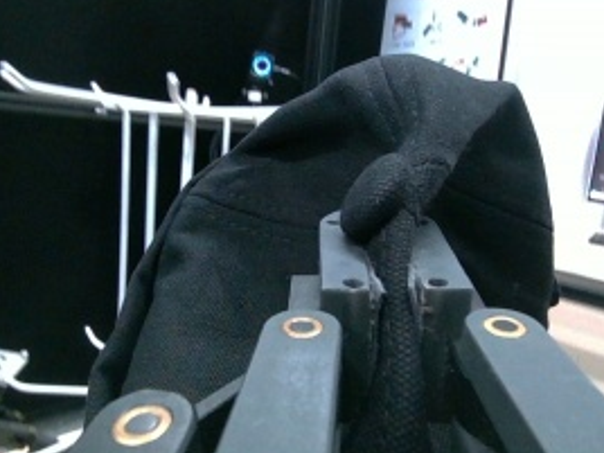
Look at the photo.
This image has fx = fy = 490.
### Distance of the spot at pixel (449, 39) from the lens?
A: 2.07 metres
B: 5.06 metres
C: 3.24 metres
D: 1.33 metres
A

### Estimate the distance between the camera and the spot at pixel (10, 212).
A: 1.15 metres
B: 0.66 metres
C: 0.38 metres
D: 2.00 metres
A

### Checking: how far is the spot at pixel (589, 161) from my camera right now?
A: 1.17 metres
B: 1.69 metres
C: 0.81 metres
B

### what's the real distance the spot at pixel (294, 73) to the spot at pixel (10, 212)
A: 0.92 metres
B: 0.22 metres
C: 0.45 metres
A

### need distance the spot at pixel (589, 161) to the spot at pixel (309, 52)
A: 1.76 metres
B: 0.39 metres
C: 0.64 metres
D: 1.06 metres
D

